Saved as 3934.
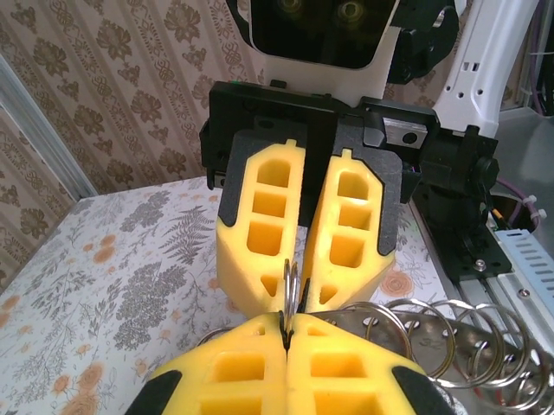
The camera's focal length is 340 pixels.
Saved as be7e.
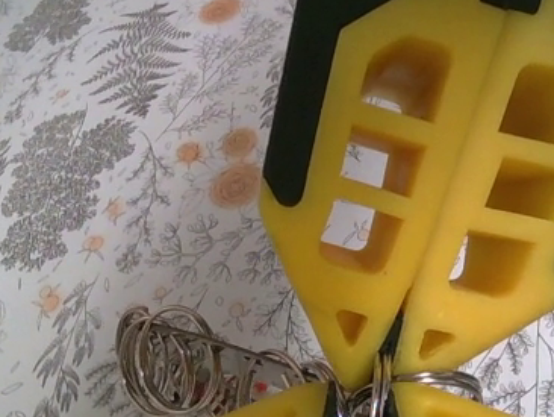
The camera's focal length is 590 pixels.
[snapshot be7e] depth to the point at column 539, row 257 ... 81 mm
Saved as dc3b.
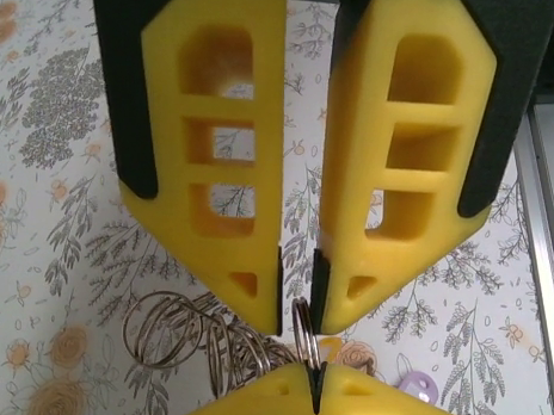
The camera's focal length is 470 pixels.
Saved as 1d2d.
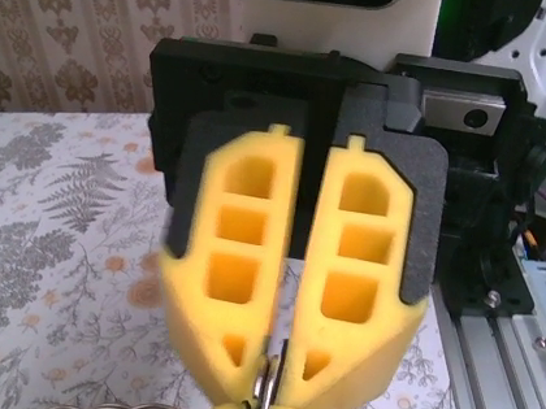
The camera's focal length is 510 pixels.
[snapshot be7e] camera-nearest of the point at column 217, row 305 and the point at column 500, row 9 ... the point at column 500, row 9
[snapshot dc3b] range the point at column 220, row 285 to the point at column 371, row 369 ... 226 mm
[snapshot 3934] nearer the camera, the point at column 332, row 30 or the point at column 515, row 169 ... the point at column 332, row 30
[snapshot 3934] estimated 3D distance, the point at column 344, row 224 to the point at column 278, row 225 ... 24 mm
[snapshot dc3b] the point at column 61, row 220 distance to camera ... 392 mm
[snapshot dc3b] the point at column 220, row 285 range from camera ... 83 mm
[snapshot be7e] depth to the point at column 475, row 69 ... 74 mm
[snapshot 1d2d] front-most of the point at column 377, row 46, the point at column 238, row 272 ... the point at column 238, row 272
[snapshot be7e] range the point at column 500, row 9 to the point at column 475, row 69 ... 8 mm
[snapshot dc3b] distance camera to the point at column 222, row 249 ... 80 mm
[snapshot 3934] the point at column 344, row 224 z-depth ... 116 mm
